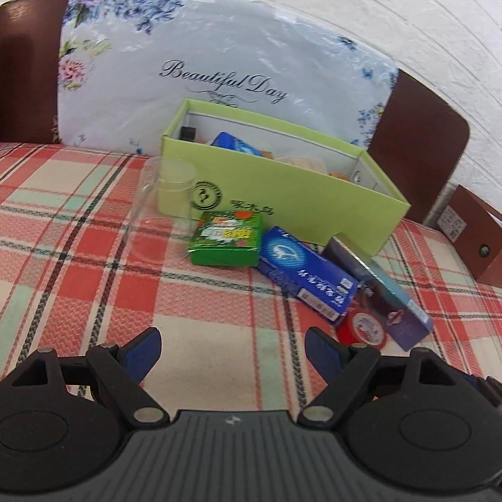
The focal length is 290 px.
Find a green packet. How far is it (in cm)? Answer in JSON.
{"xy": [224, 238], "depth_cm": 24.9}
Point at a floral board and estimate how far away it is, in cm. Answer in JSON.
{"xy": [220, 73], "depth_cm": 32.0}
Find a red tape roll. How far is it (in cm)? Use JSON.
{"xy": [361, 328], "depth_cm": 23.3}
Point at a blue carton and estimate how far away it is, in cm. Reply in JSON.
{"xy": [304, 272], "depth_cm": 26.0}
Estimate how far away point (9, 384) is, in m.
0.06
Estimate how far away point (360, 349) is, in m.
0.10
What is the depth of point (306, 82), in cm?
32.9
